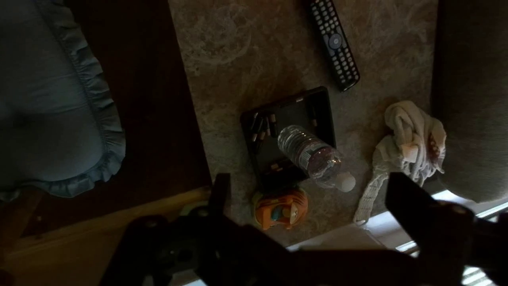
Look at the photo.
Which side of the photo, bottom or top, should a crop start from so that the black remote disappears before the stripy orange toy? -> Top
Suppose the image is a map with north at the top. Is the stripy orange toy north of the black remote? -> No
